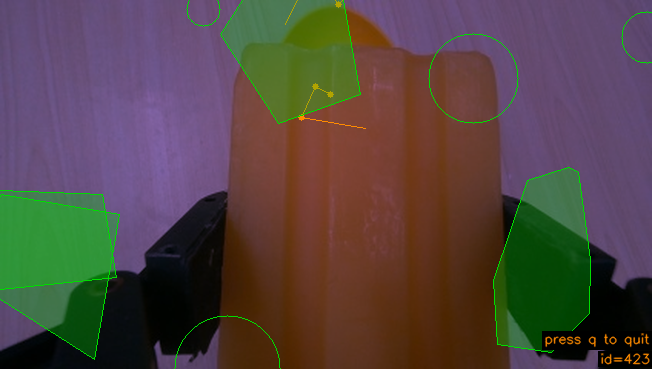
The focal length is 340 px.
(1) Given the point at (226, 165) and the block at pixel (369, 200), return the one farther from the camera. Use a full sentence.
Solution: Comparing how far the point at (226, 165) and the block at pixel (369, 200) are from the camera, the farther is the point at (226, 165).
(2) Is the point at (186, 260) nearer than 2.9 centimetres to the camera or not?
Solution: No
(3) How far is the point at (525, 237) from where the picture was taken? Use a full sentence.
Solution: Relative to the camera, the point at (525, 237) sits at a depth of 7.6 centimetres.
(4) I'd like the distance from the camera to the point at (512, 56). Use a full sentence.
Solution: The point at (512, 56) is at a depth of 24.7 centimetres.
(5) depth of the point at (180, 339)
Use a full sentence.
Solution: The point at (180, 339) appears at a camera distance of 6.9 centimetres.
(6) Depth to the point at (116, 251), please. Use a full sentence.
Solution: The point at (116, 251) sits 20.4 centimetres from the camera.
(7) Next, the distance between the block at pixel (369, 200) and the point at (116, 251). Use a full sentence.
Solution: The block at pixel (369, 200) and the point at (116, 251) sit about 19.1 centimetres from each other.
